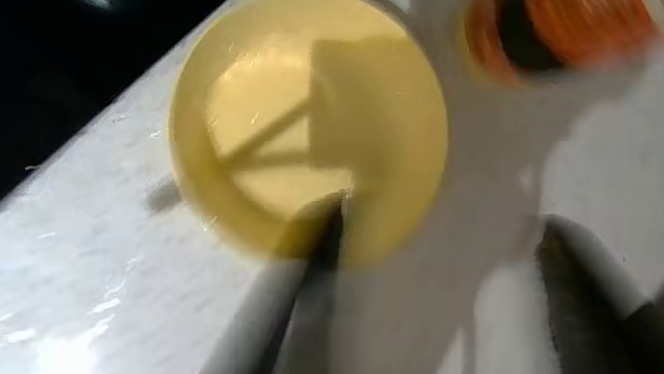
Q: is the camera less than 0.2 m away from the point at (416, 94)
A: no
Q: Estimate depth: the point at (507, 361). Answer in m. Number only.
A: 0.336
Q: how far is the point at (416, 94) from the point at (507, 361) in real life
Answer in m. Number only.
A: 0.159
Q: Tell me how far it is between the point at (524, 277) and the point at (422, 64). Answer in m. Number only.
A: 0.133
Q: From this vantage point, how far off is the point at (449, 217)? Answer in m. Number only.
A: 0.331
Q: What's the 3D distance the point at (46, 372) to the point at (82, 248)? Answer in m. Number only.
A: 0.063
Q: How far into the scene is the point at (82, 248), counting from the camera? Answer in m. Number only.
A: 0.299
